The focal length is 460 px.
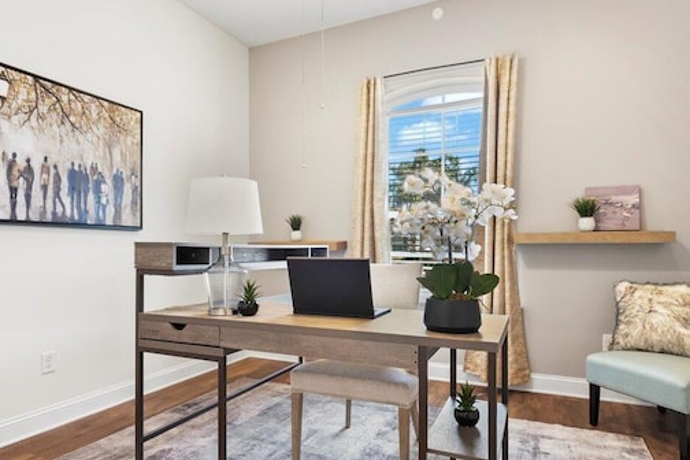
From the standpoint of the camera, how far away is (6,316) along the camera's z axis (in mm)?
2466

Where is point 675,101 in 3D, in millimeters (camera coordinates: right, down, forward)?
(2177, -843, 3073)

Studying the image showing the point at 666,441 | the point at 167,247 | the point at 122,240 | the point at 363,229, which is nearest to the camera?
the point at 167,247

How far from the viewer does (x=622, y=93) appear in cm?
320

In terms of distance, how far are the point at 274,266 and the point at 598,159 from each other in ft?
7.91

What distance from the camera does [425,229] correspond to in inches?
60.7

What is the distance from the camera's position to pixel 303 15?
4.00m

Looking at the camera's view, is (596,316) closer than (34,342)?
No

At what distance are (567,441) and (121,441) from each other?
2.43 metres

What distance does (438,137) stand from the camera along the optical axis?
383 centimetres

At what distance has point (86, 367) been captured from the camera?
292cm

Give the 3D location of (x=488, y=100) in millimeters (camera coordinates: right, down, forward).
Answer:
(1093, -989, 3536)

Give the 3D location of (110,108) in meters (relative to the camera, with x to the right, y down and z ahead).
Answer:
(-1.59, -0.82, 3.08)

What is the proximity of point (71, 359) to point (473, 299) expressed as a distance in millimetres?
2566

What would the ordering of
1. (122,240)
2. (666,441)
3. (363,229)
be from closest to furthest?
1. (666,441)
2. (122,240)
3. (363,229)

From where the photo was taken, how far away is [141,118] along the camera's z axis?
3334 mm

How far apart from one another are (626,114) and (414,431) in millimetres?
2550

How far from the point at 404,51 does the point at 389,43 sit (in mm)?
166

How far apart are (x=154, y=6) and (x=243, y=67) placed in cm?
114

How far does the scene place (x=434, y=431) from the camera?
165cm

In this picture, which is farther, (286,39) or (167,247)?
(286,39)

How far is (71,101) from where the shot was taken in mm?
2823

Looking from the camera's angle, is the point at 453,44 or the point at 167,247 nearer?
the point at 167,247
